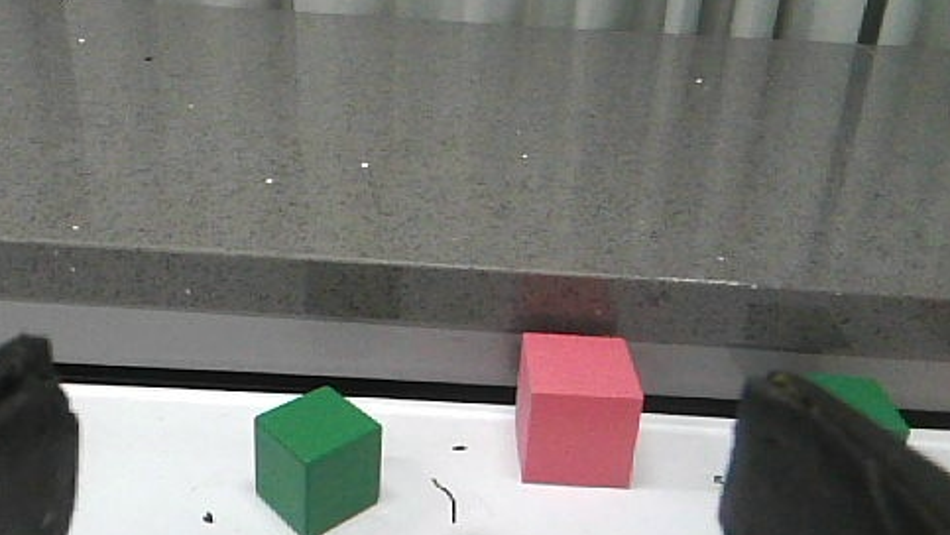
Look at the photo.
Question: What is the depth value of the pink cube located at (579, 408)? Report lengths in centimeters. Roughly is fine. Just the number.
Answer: 51

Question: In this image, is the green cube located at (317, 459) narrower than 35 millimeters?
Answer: No.

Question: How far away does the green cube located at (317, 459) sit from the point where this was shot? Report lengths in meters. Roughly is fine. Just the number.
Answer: 0.47

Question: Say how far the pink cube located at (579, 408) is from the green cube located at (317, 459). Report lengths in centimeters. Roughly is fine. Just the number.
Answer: 14

